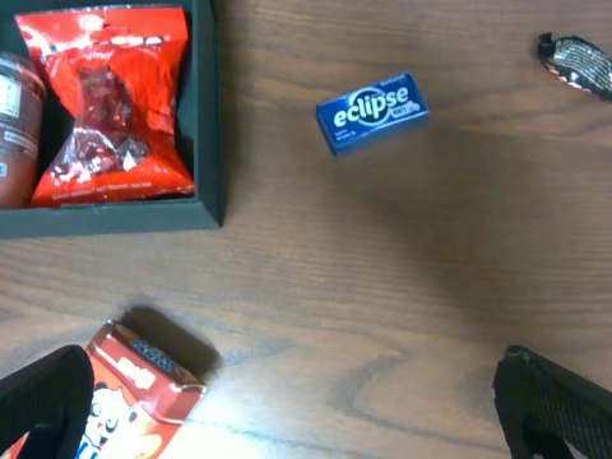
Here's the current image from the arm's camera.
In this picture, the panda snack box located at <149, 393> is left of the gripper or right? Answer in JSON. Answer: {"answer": "left"}
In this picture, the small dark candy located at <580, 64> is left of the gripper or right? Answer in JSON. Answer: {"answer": "right"}
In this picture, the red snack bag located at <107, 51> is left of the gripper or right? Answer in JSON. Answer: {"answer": "left"}
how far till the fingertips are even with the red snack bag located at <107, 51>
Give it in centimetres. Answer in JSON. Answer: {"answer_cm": 23.7}
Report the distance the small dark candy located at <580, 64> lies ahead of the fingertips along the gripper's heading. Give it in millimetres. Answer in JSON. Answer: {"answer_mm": 276}
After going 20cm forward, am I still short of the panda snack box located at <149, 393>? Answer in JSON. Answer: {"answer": false}
